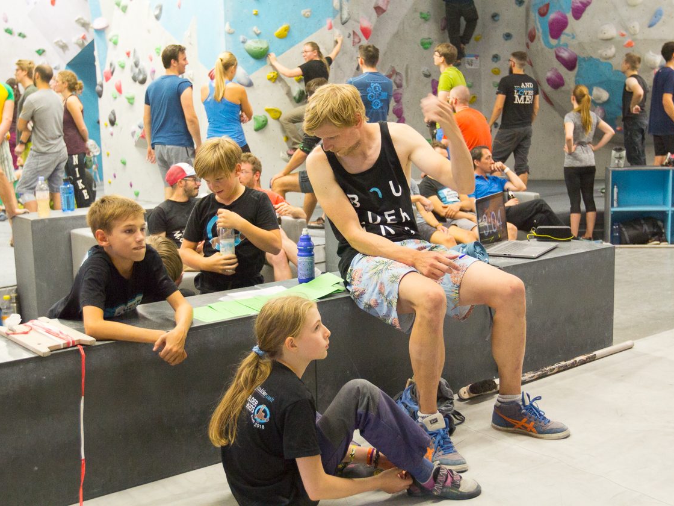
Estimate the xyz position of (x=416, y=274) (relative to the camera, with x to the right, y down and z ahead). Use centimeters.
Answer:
(29, 8, 290)

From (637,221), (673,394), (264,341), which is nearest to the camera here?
(264,341)

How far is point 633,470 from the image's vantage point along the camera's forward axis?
2650 millimetres

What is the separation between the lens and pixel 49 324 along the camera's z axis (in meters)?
2.70

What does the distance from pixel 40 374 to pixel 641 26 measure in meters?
8.51

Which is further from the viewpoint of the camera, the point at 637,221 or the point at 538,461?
the point at 637,221

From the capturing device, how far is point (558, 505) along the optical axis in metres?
2.42

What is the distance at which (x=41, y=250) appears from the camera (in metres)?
5.58

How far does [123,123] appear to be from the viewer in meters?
10.1

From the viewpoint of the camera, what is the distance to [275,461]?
7.38 feet

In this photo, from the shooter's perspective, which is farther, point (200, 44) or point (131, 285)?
point (200, 44)

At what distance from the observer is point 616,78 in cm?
951

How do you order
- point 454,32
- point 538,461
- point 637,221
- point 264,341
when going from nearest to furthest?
point 264,341
point 538,461
point 637,221
point 454,32

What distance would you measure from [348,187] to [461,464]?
1.15 metres

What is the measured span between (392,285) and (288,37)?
5558 millimetres

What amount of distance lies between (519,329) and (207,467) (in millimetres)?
1271

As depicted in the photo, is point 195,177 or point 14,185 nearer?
point 195,177

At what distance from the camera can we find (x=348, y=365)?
3.21m

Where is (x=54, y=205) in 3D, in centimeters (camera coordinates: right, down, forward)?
(-263, -44, 730)

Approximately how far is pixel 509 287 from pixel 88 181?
619 cm

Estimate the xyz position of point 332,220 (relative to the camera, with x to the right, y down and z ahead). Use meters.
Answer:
(-0.02, -0.13, 3.14)

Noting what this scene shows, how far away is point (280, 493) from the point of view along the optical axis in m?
2.28

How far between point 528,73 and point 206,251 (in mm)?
8858
